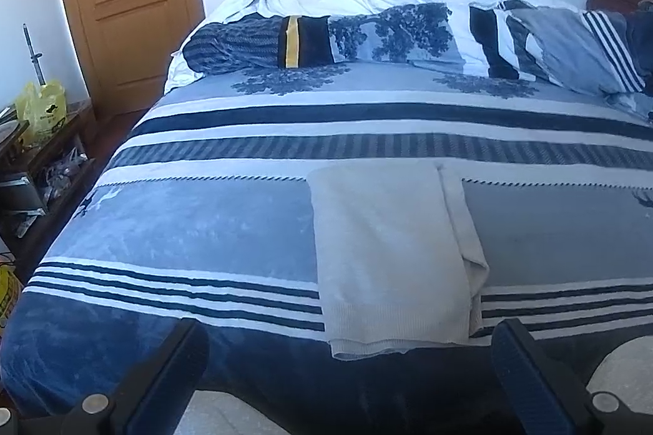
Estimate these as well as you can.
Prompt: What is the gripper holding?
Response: The gripper isn't holding anything.

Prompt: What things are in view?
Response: A bed with a striped blue, white and grey cover, pillows, a folded pale cloth item, a wooden door, a low shelf with a yellow plastic bag, and the gripper's fingers.

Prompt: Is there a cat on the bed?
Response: No, there isn't.

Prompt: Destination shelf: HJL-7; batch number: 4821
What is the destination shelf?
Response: HJL-7

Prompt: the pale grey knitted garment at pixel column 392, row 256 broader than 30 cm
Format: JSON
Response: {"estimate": false}

